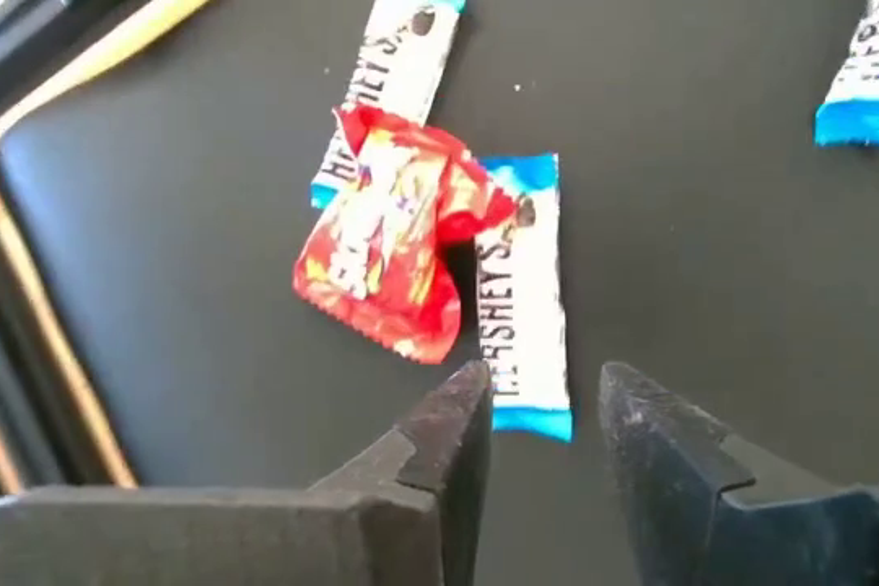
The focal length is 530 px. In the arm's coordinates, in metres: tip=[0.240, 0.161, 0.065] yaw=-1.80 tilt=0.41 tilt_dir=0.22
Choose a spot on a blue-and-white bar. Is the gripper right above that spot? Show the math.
Blue-and-white bar: pixel (521, 336)
Going straight down, the gripper lands at: (573, 357)
Error right in the image ≈ -0.017 m
Error up in the image ≈ 0.007 m
Image right, in the arm's axes = (cos(yaw), sin(yaw)) = (cos(-1.80), sin(-1.80)) = (-0.227, -0.974)
Image up, in the arm's axes = (-sin(yaw), cos(yaw)) = (0.974, -0.227)
Move = error right × image right + error up × image up = -0.017 × (-0.227, -0.974) + 0.007 × (0.974, -0.227) = (0.011, 0.015) m
New position = tip + move = (0.240, 0.161) + (0.011, 0.015) = (0.251, 0.176) m
Distance to move = √(0.011² + 0.015²) = 0.019 m
Lined up (within 0.02 m)? 0.019 < 0.02, so yes
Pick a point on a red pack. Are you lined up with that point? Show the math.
Red pack: pixel (394, 238)
Going straight down, the gripper lands at: (573, 357)
Error right in the image ≈ -0.056 m
Error up in the image ≈ 0.039 m
Image right, in the arm's axes = (cos(yaw), sin(yaw)) = (cos(-1.80), sin(-1.80)) = (-0.227, -0.974)
Image up, in the arm's axes = (-sin(yaw), cos(yaw)) = (0.974, -0.227)
Move = error right × image right + error up × image up = -0.056 × (-0.227, -0.974) + 0.039 × (0.974, -0.227) = (0.051, 0.046) m
New position = tip + move = (0.240, 0.161) + (0.051, 0.046) = (0.291, 0.207) m
Distance to move = √(0.051² + 0.046²) = 0.069 m
Lined up (within 0.02 m)? 0.069 ≥ 0.02, so no
